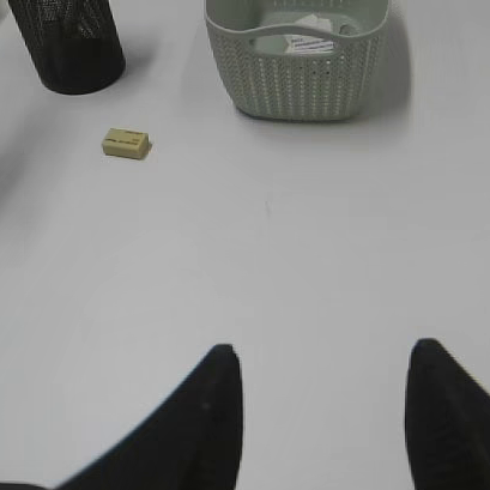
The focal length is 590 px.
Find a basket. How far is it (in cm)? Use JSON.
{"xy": [294, 84], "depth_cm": 48.2}
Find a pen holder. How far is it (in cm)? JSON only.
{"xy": [67, 47], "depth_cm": 51.0}
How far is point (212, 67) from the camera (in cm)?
56.8
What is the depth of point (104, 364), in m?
0.376
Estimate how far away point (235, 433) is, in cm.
11.0
